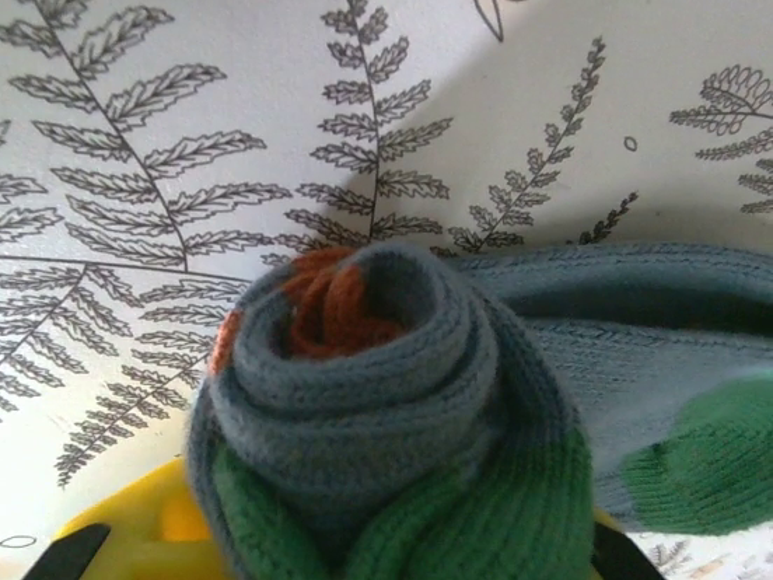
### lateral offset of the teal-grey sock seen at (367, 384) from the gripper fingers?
0.3 cm right.

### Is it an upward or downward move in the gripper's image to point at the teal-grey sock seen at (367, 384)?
Up.

